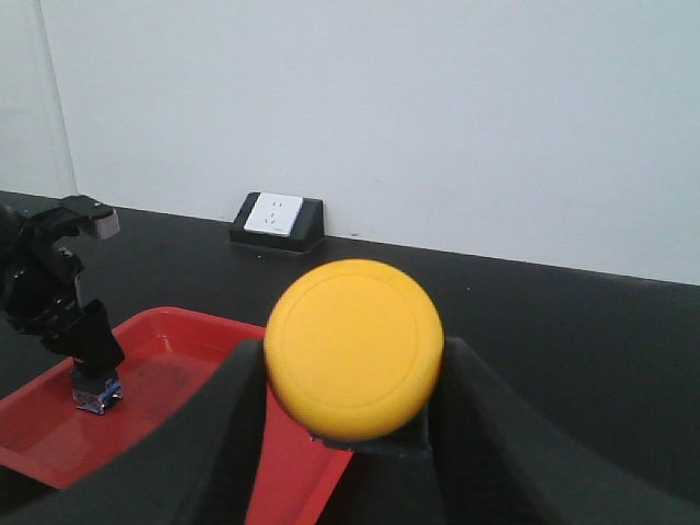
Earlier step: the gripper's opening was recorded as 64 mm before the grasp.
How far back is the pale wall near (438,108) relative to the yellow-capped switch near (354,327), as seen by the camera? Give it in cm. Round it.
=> The additional distance from the camera to the pale wall near (438,108), beyond the yellow-capped switch near (354,327), is 73 cm.
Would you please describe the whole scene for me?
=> A gripper with dark fingers is holding an object with a round yellow top above a dark surface. A red tray lies below and to the left, with a second, black mechanical arm or gripper reaching over it. A power outlet in a dark housing sits at the back, in front of a pale wall.
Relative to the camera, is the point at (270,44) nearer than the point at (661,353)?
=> No
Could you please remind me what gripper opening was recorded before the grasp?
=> It was 64 mm.
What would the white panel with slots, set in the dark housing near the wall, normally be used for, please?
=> It is normally used for plugging in electrical devices to give them power.
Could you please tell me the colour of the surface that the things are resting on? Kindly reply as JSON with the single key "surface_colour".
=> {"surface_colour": "black"}
